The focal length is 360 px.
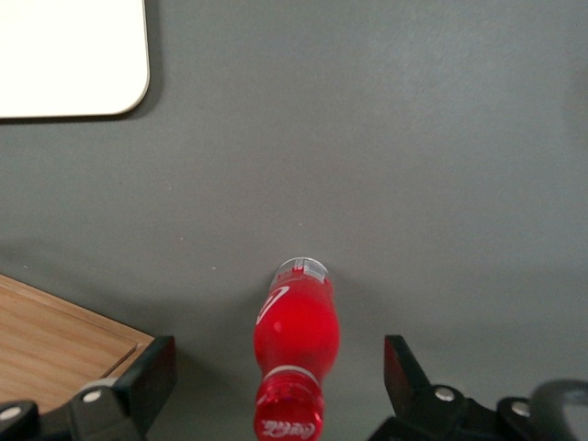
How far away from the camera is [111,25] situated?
11.43 inches

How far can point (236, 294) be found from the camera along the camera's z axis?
0.319 meters

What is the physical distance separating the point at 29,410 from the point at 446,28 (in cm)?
34.7

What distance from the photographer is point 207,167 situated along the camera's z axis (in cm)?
30.5

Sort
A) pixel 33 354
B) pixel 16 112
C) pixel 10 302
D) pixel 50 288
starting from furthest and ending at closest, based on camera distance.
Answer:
1. pixel 50 288
2. pixel 16 112
3. pixel 10 302
4. pixel 33 354

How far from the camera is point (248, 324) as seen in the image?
322 mm

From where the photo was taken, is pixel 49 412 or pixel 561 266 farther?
pixel 561 266

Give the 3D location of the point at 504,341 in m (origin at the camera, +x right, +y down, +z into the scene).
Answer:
(0.190, 0.110, 0.322)

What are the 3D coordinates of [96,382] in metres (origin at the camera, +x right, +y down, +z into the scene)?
(-0.070, 0.057, 0.123)

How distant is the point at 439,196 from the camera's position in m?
0.306

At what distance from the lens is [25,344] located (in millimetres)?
242

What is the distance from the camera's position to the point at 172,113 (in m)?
0.300

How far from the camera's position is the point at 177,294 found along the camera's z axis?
0.320 meters

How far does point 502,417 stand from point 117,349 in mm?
271

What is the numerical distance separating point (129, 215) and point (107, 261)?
47 millimetres

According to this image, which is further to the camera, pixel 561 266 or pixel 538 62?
pixel 561 266

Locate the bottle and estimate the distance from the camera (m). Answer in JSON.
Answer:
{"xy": [296, 329], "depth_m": 0.185}

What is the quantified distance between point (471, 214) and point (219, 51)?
0.842 ft
